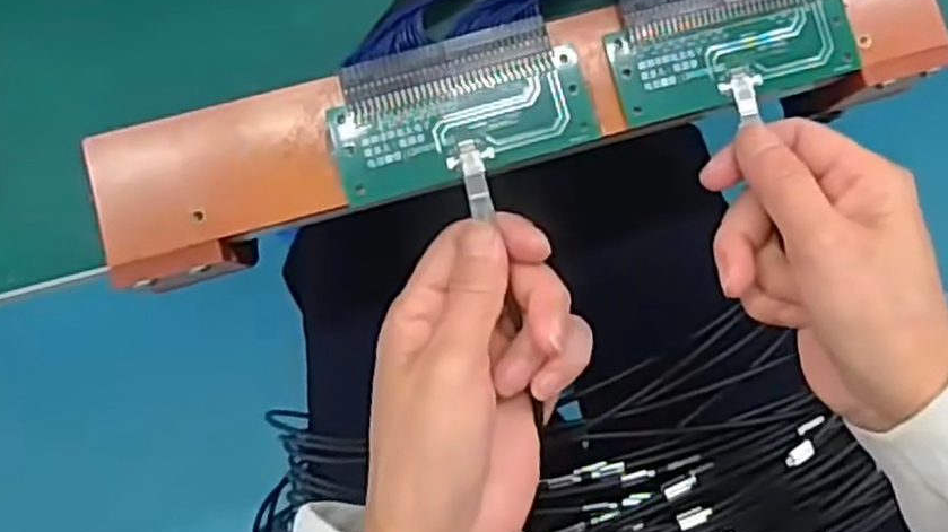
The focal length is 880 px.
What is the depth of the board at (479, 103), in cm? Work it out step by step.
Edges: (330, 148), (583, 75)
True span ≈ 10.0 cm
Apparent span = √((583 - 330)² + (148 - 75)²) = 263 px
Distance = focal length × true span / apparent span = 880 × 10.0 / 263 = 33.5 cm
